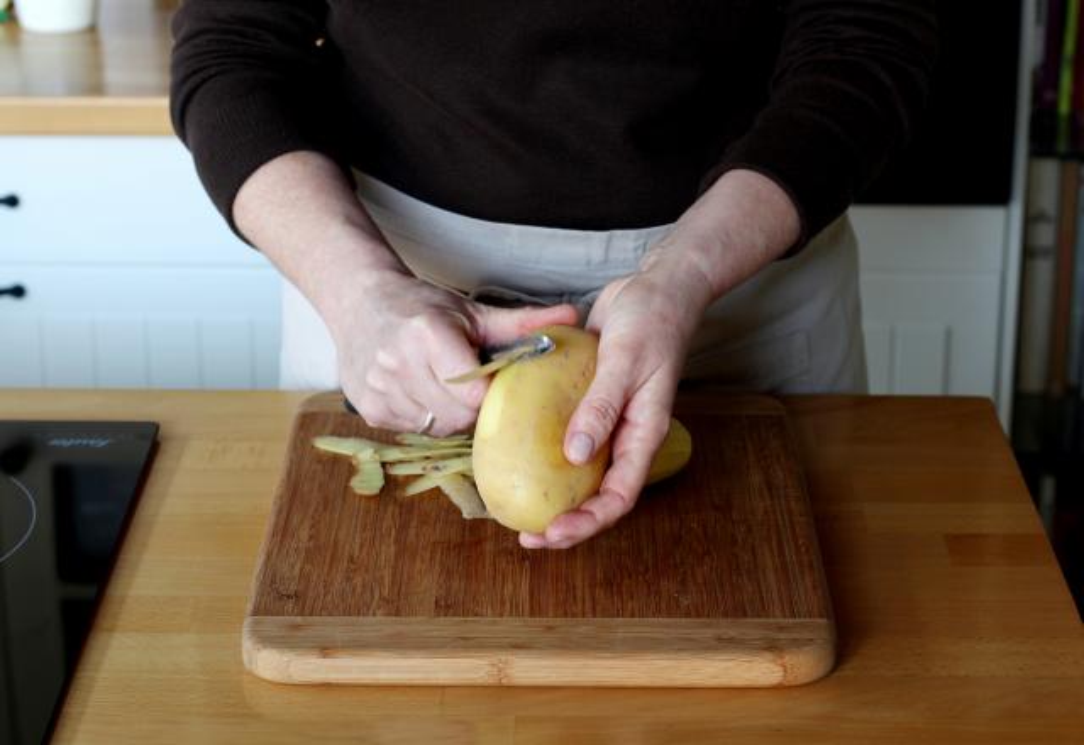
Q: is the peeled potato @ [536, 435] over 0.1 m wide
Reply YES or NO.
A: NO
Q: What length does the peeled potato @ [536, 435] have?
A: 0.13 m
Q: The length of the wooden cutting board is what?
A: 0.35 m
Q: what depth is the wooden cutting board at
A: 1.48 m
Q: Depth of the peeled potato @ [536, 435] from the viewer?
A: 1.50 m
